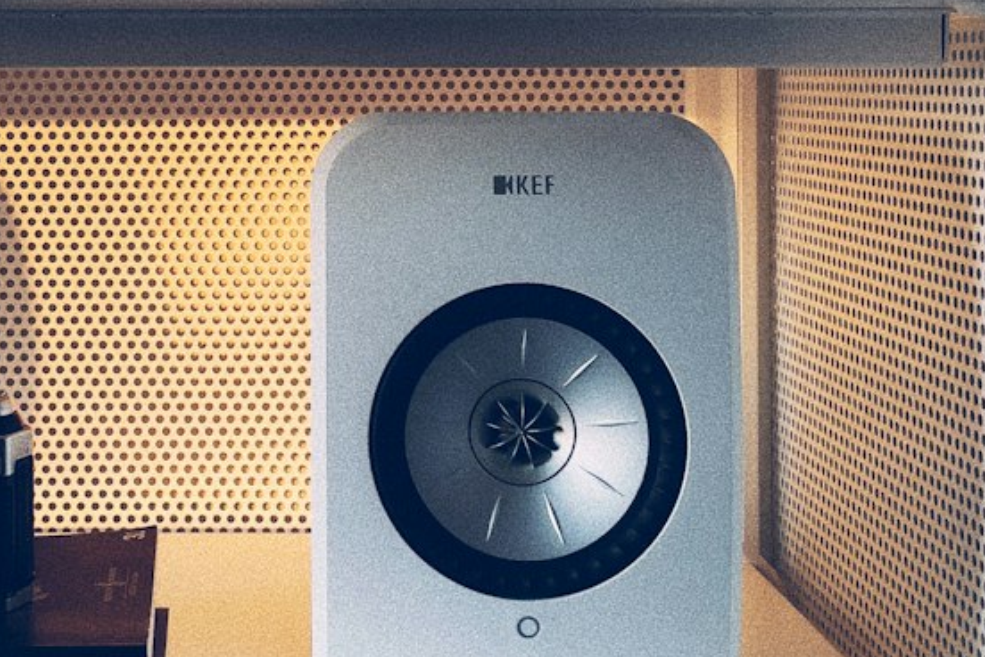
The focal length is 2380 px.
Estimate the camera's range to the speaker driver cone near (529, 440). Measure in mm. That's 874 mm.
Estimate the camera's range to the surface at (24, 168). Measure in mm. That's 1130 mm.
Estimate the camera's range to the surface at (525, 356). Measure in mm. That's 872 mm.
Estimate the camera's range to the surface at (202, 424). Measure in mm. That's 1130 mm.
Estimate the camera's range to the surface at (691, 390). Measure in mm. That's 861 mm.
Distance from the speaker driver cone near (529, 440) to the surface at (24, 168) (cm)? Looks like 34.1 cm.
